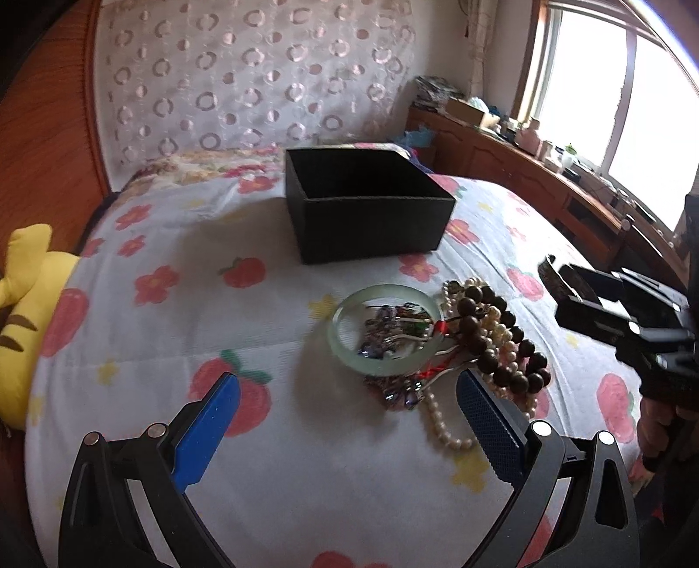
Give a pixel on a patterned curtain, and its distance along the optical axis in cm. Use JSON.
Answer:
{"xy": [254, 79], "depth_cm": 131.4}

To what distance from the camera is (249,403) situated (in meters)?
0.131

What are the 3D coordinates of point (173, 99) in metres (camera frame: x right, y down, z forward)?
(-1.217, -1.364, 1.171)

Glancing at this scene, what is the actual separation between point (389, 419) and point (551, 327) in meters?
0.181

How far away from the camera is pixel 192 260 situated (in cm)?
19.9

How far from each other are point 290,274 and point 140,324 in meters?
0.123

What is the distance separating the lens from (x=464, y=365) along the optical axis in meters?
0.161

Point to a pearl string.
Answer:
[441,431]

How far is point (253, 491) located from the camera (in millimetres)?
99

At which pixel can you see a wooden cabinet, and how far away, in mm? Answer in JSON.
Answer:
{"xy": [546, 184], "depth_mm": 1010}

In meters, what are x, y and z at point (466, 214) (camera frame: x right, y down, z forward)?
(0.153, -0.108, 0.315)

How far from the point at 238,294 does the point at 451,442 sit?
0.169 meters

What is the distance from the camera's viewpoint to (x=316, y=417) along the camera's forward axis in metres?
0.132

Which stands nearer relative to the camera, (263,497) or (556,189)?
(263,497)

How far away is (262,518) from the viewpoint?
0.090m

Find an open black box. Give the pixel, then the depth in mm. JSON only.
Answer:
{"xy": [367, 210], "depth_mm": 182}

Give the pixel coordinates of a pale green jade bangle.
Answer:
(381, 333)

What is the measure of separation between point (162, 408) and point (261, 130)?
6.783ft

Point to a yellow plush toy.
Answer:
(26, 315)

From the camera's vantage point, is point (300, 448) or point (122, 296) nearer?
point (300, 448)

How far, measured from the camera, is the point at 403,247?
0.723ft

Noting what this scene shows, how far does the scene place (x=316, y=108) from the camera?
1641mm

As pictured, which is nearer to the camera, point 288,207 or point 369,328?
point 369,328
